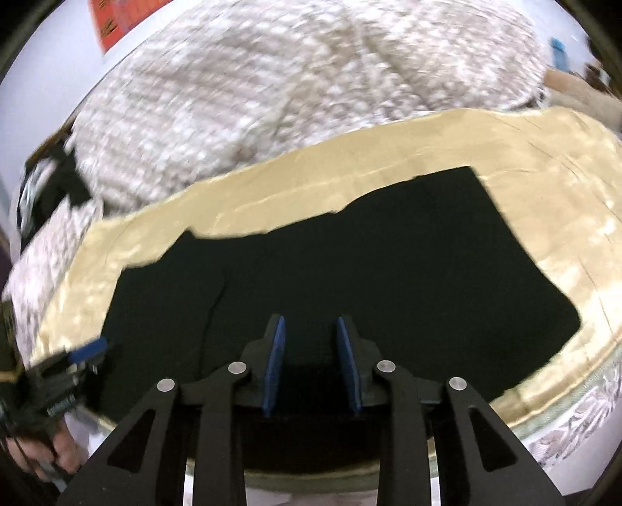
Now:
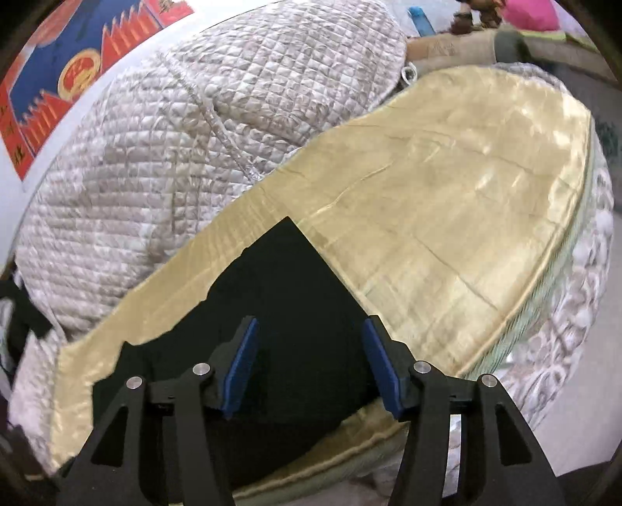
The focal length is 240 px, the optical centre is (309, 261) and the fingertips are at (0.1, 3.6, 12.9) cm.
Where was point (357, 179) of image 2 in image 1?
[507, 167]
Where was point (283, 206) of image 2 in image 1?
[431, 156]
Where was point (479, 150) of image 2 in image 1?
[604, 201]
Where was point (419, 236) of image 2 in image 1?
[571, 244]
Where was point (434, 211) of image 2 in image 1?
[578, 230]
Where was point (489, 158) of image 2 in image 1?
[610, 213]
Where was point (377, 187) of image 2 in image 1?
[529, 184]
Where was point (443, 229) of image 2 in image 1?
[587, 249]
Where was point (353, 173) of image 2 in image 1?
[502, 160]
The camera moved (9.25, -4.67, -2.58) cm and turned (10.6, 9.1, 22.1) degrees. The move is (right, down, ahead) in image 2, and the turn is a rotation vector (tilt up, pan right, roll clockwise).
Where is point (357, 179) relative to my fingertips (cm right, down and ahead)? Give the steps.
Match in image 1: (507, 167)
Lens distortion: too large to triangulate
Depth by eye ~ 27.4 cm
Right of the camera ~ 5.8 cm
Down from the camera ~ -9.9 cm
Offset = (right, down, depth) - fingertips = (5.8, -9.9, 27.4) - (0.1, 3.6, 12.9) = (5.7, -13.5, 14.5) cm
Between the fingers? no
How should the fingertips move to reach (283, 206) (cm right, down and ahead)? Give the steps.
Match in image 1: (431, 156)
Lens distortion: too large to triangulate
Depth by eye ~ 32.3 cm
Right of the camera = (x - centre x) * depth / focal length = (283 - 309) * 32.3 / 240 = -3.5 cm
Down from the camera = (y - centre y) * depth / focal length = (206 - 261) * 32.3 / 240 = -7.4 cm
Offset = (right, down, depth) - fingertips = (-3.5, -7.4, 32.3) - (0.1, 3.6, 12.9) = (-3.6, -11.0, 19.4) cm
Between the fingers? no
